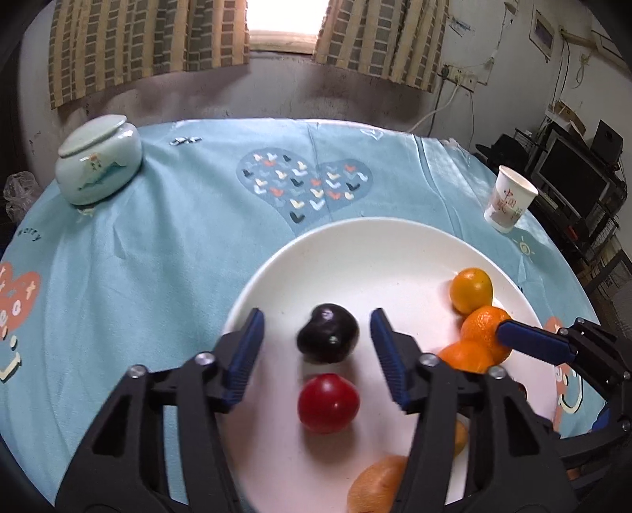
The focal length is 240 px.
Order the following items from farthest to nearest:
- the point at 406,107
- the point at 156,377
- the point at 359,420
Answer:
1. the point at 406,107
2. the point at 359,420
3. the point at 156,377

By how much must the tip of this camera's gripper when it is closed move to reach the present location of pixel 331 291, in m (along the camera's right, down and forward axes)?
(0.011, -0.006, 0.037)

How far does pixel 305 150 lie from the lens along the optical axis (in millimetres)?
317

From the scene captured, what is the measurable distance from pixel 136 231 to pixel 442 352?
0.875 ft

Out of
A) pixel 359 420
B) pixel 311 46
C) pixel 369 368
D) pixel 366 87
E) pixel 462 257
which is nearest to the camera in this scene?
pixel 359 420

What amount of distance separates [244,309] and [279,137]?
29.6cm

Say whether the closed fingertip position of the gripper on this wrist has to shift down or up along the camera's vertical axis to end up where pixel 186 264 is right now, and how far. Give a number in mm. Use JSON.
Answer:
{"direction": "up", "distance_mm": 24}

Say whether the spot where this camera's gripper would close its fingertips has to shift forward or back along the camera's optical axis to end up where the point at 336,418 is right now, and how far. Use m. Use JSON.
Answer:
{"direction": "back", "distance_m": 0.039}

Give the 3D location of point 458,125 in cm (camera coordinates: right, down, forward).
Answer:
(68.0, -59.5, 89.7)

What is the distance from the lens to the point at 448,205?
11.37 inches

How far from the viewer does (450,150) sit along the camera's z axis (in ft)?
1.41

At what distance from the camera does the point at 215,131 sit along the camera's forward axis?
33.7cm

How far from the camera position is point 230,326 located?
0.11m

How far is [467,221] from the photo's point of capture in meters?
0.28

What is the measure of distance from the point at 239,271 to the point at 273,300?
0.170 feet

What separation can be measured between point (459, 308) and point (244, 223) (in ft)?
0.66

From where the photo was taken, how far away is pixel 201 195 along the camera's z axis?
8.99 inches

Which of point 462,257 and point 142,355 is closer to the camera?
point 142,355

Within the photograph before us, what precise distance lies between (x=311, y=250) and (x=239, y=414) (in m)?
0.11

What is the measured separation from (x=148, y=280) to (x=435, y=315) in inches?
8.96

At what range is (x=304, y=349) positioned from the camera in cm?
12.4

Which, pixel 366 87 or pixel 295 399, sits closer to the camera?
pixel 295 399

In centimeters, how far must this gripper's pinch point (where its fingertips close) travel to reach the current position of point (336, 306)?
1.4

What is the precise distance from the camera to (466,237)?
24.9 cm

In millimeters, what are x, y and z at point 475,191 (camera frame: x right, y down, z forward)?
(282, -103, 351)

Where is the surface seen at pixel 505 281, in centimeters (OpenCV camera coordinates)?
(17.8, 3.0, 17.6)

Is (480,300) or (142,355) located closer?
(142,355)
